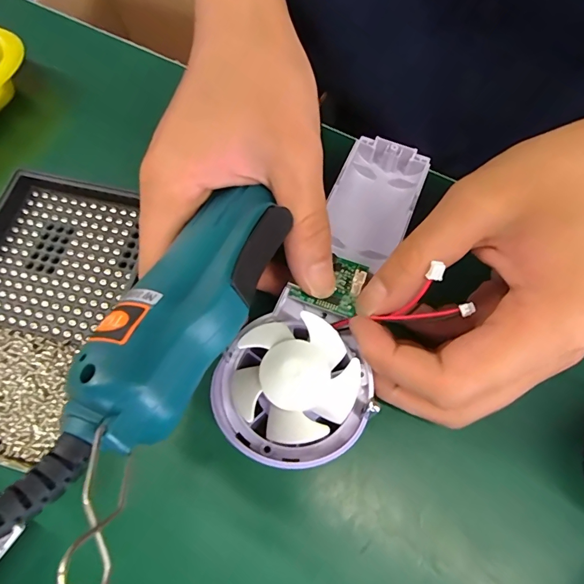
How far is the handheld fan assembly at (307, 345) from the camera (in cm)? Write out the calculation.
Edge pixels: (429, 159), (245, 455)
Physical size ≈ 16.0 cm
Apparent size = √((429 − 245)² + (455 − 159)²) = 349 px
Focal length ≈ 400 px
Distance = focal length × physical size / apparent size = 400 × 16.0 / 349 = 18.3 cm
